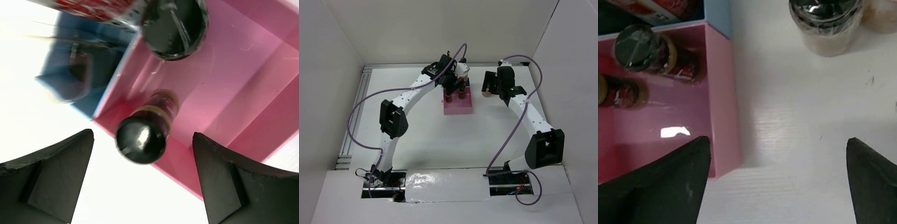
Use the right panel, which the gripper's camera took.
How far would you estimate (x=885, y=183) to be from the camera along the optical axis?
3.31 inches

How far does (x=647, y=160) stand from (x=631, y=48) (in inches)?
6.42

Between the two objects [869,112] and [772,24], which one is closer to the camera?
[869,112]

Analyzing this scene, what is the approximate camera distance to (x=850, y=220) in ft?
1.04

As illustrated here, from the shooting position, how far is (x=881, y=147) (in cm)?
30.9

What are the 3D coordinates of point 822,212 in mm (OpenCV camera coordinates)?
(82, 110, 325)

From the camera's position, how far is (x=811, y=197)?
0.33m

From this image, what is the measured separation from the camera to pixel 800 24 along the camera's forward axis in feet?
0.81

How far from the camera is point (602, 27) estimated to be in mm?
344

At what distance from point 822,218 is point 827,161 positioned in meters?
0.06

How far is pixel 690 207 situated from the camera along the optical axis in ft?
0.42

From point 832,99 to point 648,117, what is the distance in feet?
0.73

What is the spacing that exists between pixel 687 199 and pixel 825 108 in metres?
0.23

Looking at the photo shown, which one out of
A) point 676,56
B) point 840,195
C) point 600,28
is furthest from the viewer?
point 600,28

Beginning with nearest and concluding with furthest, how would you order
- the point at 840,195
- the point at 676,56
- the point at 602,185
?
the point at 602,185 < the point at 676,56 < the point at 840,195

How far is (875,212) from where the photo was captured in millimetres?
95

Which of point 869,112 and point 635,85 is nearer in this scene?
point 869,112

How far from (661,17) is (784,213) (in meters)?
0.24

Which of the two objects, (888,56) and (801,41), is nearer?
(888,56)

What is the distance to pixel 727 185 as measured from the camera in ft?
1.17

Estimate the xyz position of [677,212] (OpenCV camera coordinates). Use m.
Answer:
(-0.025, 0.036, 0.113)

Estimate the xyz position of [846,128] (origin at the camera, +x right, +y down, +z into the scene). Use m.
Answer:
(0.108, 0.018, 0.320)

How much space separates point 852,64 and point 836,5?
0.12 metres
